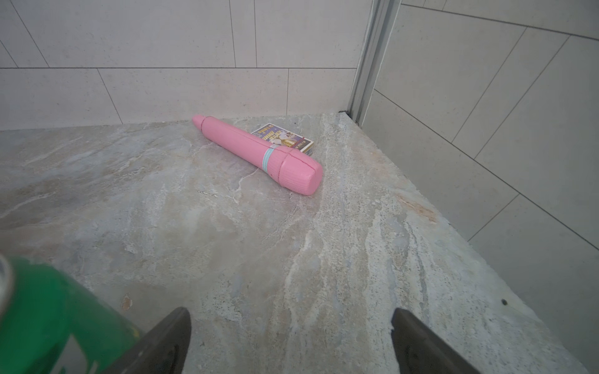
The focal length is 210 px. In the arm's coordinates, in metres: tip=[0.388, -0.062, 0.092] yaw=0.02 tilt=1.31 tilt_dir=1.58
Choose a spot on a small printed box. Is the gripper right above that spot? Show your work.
Small printed box: at (271, 133)
Spot straight below the gripper: (286, 365)
Error right in the image ≈ -0.031 m
Error up in the image ≈ 0.273 m
Image right, in the arm's axes = (cos(yaw), sin(yaw)) = (cos(0.02), sin(0.02)) = (1.000, 0.020)
Image up, in the arm's axes = (-sin(yaw), cos(yaw)) = (-0.020, 1.000)
Move = error right × image right + error up × image up = -0.031 × (1.000, 0.020) + 0.273 × (-0.020, 1.000) = (-0.036, 0.272) m
Goal = tip + move = (0.388, -0.062) + (-0.036, 0.272) = (0.352, 0.210) m
Distance to move = √((-0.036)² + 0.272²) = 0.274 m
Lined up (within 0.02 m)? 0.274 ≥ 0.02, so no
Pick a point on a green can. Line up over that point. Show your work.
Green can: at (63, 333)
Spot straight below the gripper: (286, 365)
Error right in the image ≈ -0.082 m
Error up in the image ≈ -0.011 m, ignoring height (the point only appears above the landing spot because of the viewpoint)
Image right, in the arm's axes = (cos(yaw), sin(yaw)) = (cos(0.02), sin(0.02)) = (1.000, 0.020)
Image up, in the arm's axes = (-sin(yaw), cos(yaw)) = (-0.020, 1.000)
Move = error right × image right + error up × image up = -0.082 × (1.000, 0.020) + (-0.011) × (-0.020, 1.000) = (-0.082, -0.013) m
Goal = tip + move = (0.388, -0.062) + (-0.082, -0.013) = (0.306, -0.075) m
Distance to move = √((-0.082)² + (-0.013)²) = 0.083 m
Lined up before moving (within 0.02 m)? 0.083 ≥ 0.02, so no
